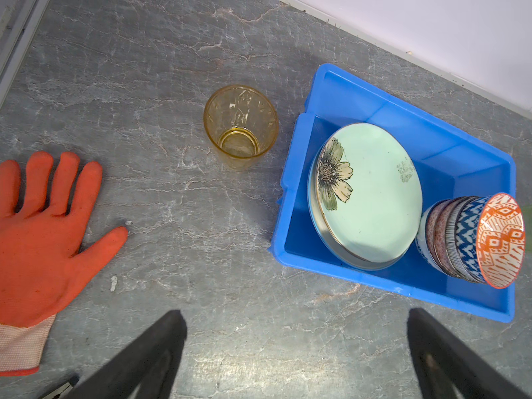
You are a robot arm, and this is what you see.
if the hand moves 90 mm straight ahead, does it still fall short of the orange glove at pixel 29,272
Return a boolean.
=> true
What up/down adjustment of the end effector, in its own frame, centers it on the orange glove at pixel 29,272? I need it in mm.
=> down: 87
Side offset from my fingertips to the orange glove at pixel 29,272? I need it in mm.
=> left: 278
